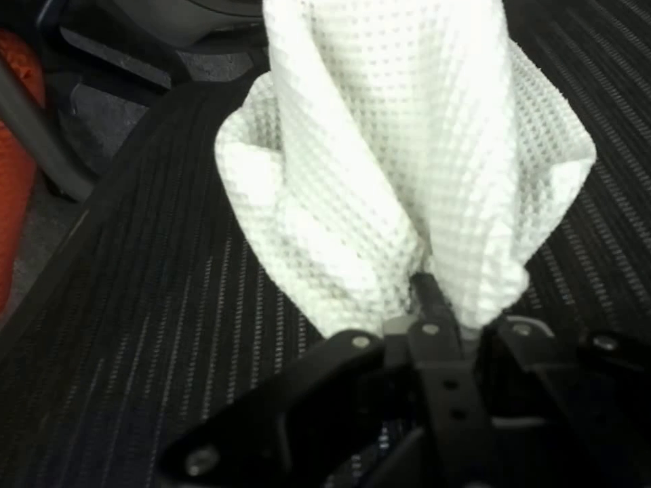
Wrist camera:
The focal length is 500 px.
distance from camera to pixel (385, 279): 16.5cm
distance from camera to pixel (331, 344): 12.0cm
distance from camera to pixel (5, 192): 60.5cm
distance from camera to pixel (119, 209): 33.8cm
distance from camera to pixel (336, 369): 10.9cm
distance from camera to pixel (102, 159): 111.7cm
